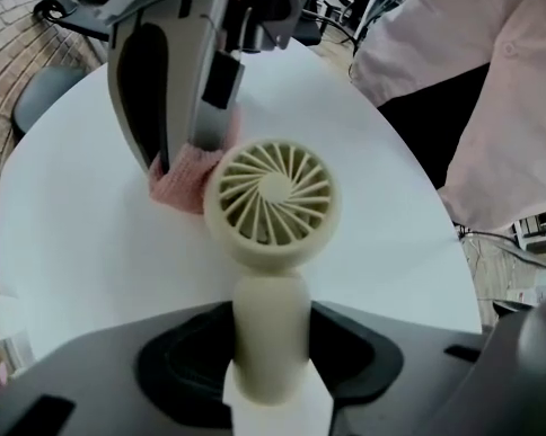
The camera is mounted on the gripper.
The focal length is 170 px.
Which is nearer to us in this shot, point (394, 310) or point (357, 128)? point (394, 310)
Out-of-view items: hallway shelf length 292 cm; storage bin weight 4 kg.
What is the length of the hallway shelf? The hallway shelf is 292 cm long.
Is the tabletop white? Yes, it is white.
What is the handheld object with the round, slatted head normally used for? It is normally used to blow air to cool a person down.
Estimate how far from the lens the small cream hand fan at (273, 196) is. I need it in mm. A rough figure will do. 77 mm
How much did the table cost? Can't tell from the photo.
